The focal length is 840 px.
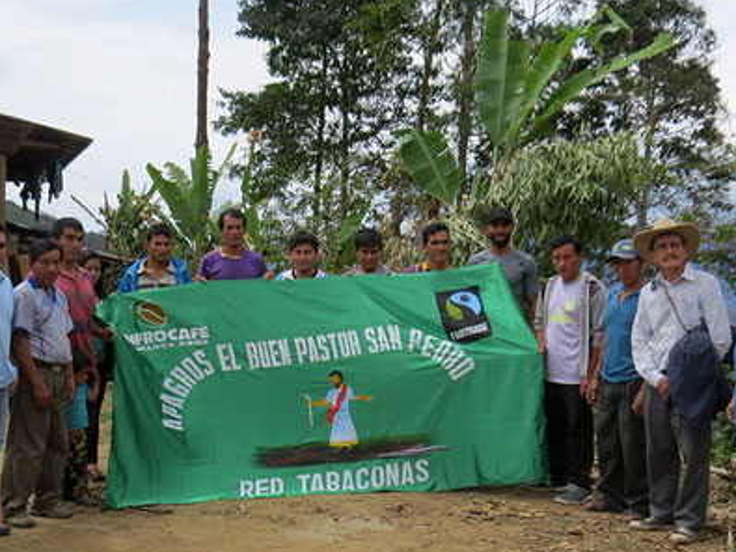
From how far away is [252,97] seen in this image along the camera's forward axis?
79.6ft

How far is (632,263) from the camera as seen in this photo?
16.9 ft

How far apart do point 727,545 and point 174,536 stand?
2.97 metres

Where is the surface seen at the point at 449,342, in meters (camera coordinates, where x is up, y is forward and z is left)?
(-0.45, 5.64, -0.55)

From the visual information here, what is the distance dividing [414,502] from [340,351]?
1.09 metres

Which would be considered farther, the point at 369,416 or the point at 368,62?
the point at 368,62

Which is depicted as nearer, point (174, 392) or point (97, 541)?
point (97, 541)

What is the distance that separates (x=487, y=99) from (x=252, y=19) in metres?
14.7

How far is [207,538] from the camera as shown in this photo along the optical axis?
443 centimetres

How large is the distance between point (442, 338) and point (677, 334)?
1.56 metres

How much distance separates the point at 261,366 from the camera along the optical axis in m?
5.43

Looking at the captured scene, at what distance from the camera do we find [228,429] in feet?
17.4

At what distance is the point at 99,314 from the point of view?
17.1 feet

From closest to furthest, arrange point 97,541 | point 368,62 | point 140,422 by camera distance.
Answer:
point 97,541, point 140,422, point 368,62

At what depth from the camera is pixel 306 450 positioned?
5.39 m

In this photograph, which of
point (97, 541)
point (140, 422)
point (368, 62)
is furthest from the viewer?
point (368, 62)

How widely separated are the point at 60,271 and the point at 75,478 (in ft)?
4.23

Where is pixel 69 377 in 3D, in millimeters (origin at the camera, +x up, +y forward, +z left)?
(-587, 4764, 1726)

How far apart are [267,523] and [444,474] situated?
52.3 inches

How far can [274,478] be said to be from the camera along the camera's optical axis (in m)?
5.29

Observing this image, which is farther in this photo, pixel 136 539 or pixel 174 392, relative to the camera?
pixel 174 392

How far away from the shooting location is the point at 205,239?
41.6ft

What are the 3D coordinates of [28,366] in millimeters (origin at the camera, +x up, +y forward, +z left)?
(-493, 4485, 1852)
